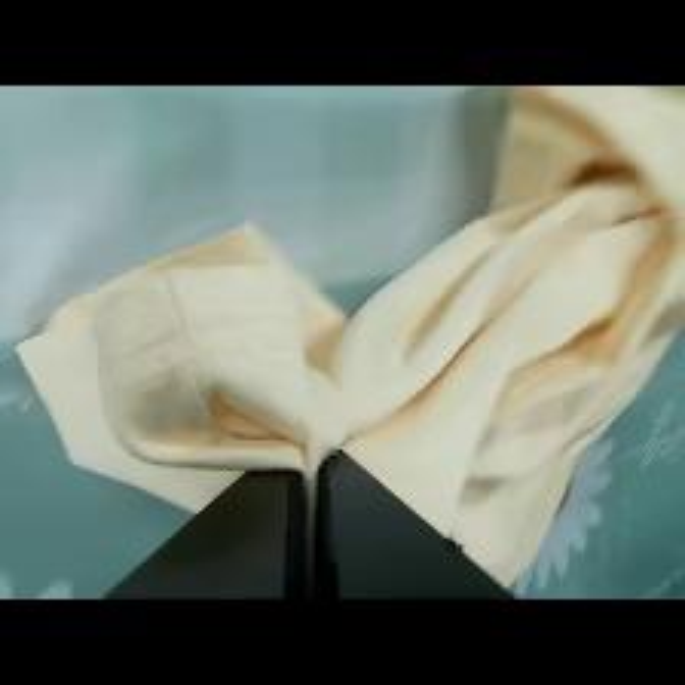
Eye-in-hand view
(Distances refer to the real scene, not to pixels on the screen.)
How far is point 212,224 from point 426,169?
10.3 centimetres
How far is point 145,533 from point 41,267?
10.2 centimetres
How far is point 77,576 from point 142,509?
3.1 centimetres
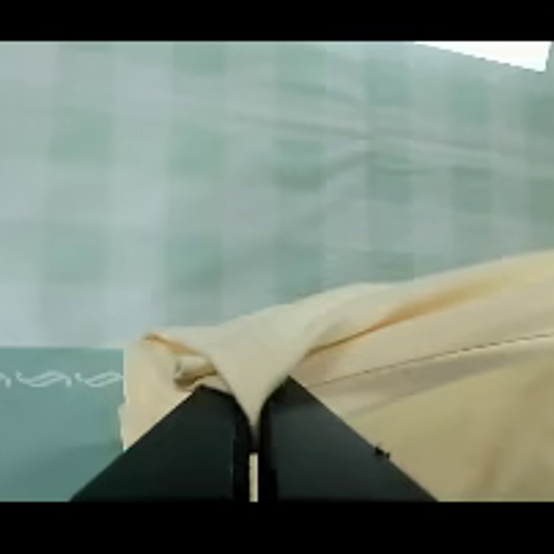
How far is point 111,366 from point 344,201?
20.6 centimetres
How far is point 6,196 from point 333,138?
23.4 centimetres
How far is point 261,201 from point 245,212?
1.5 centimetres
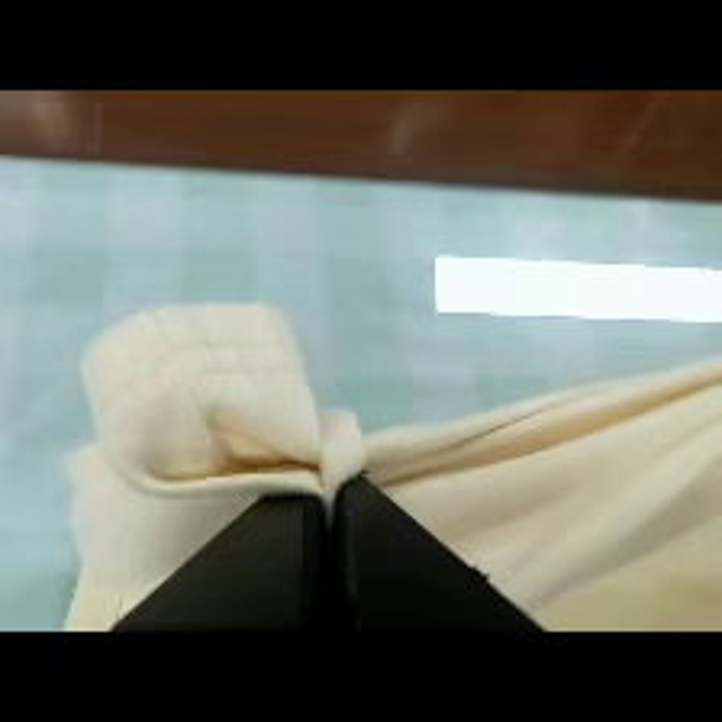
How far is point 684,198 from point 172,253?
32.4 centimetres
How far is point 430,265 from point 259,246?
9.5 centimetres
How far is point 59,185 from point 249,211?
10.3 centimetres
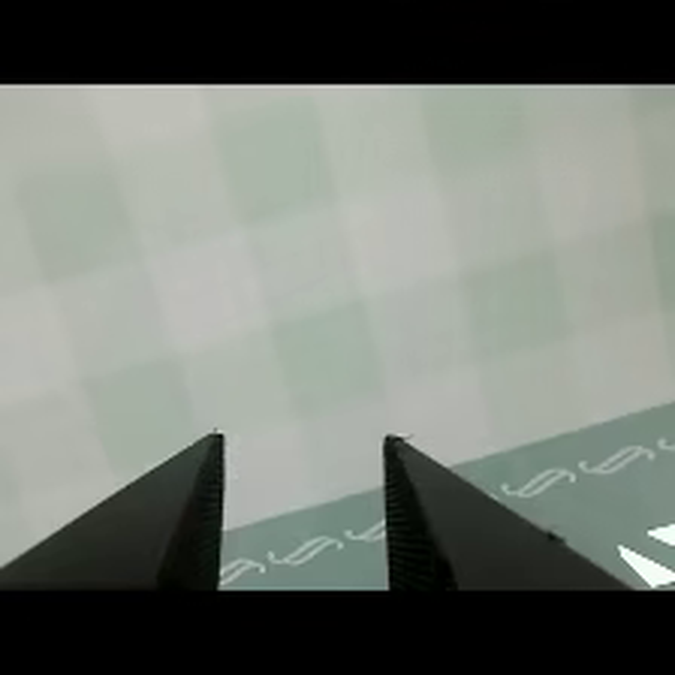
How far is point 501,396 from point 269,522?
10.9 centimetres
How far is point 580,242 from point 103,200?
18.2 centimetres
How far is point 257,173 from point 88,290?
7.8 centimetres
